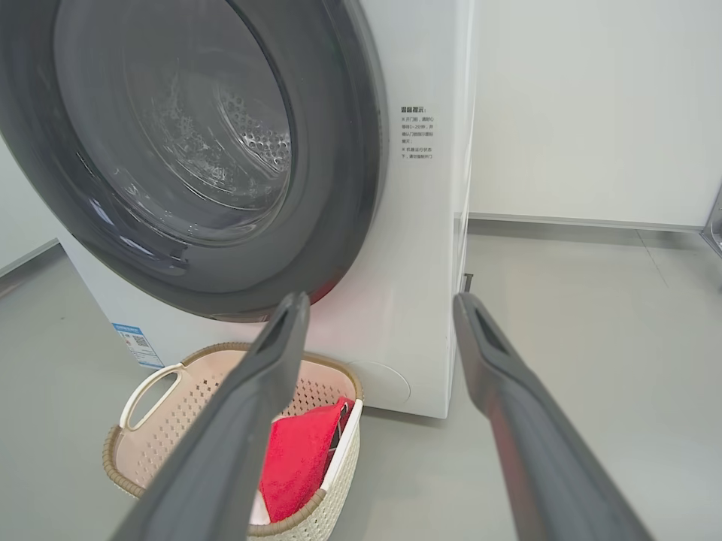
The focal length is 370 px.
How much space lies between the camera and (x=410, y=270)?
38.6cm

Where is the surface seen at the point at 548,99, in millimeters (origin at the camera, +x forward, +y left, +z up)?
(758, -390, 357)

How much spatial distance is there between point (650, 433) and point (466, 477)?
27.2 centimetres

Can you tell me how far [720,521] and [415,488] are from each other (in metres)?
0.352

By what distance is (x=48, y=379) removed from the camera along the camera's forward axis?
694 mm

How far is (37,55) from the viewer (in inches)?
14.28

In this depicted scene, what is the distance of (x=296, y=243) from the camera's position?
1.194ft

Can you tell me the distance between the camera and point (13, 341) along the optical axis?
0.801 meters

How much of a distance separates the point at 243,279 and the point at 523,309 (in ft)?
1.850

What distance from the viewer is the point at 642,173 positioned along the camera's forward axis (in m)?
0.786

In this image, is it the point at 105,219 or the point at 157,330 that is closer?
the point at 105,219

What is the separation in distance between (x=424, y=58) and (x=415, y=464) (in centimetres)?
47.3

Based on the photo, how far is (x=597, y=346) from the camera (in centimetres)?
64.2

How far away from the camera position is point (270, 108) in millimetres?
360

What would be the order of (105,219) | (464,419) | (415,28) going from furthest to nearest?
(464,419)
(105,219)
(415,28)

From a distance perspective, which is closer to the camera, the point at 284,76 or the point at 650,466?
the point at 284,76

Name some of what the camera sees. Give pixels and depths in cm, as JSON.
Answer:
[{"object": "door", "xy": [344, 187], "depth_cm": 30.9}]

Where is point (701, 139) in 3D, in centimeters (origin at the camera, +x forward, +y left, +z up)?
(71.3, -68.6, 26.5)
